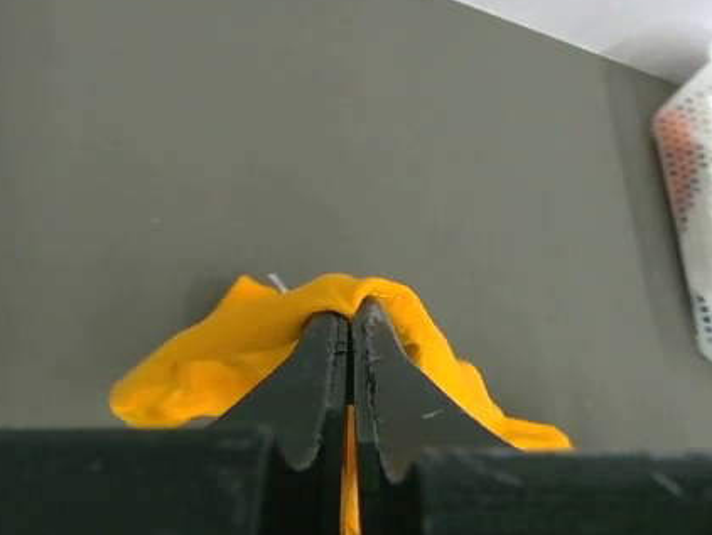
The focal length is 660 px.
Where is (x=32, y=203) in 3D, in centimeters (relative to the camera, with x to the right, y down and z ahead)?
(-18.5, -3.7, 37.1)

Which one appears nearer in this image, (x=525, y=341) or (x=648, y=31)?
(x=525, y=341)

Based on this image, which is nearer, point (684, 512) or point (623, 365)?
point (684, 512)

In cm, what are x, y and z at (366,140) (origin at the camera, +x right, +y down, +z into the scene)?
(0.8, -9.9, 51.3)

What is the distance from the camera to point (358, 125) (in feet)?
1.681

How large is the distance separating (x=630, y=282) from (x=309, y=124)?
1.164ft

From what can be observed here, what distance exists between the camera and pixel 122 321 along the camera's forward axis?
380mm

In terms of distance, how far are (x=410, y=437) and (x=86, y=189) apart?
0.361m

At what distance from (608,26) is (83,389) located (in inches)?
24.10

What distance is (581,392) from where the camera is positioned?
1.839 feet

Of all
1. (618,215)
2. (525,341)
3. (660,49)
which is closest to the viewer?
(525,341)

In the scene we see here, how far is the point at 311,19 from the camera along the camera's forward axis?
0.517 metres

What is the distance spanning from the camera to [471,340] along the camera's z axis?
0.513 metres

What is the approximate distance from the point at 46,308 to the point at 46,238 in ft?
0.131

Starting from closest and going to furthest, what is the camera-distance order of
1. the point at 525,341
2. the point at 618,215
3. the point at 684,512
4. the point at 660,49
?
the point at 684,512 < the point at 525,341 < the point at 618,215 < the point at 660,49

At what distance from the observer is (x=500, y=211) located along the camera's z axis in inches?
22.38

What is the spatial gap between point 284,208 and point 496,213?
0.203 meters

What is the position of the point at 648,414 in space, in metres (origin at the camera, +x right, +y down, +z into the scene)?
(0.262, 0.131, 0.597)

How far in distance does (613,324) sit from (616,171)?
0.169m

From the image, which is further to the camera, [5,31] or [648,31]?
[648,31]

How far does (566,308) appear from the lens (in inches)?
22.80

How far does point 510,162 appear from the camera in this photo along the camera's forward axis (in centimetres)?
59.4

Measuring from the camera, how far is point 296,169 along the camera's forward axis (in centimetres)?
47.0
